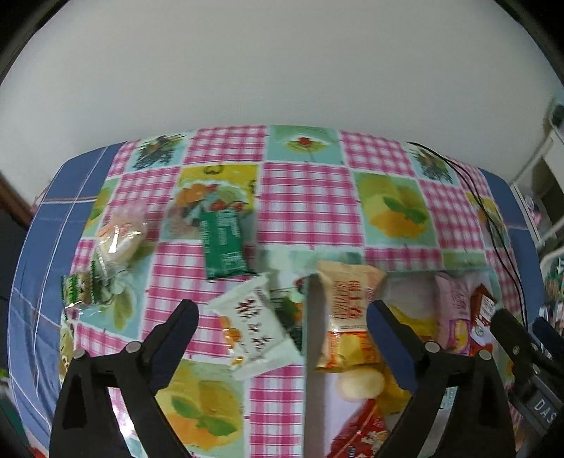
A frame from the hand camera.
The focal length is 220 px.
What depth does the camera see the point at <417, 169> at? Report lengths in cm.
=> That's 29.9cm.
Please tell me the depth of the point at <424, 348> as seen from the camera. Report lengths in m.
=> Estimated at 0.064m.
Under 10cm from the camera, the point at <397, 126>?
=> No
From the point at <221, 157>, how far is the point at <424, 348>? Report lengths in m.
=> Straight line: 0.315m.
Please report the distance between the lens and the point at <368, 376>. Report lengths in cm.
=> About 14.7cm.
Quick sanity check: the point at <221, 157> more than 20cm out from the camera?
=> Yes
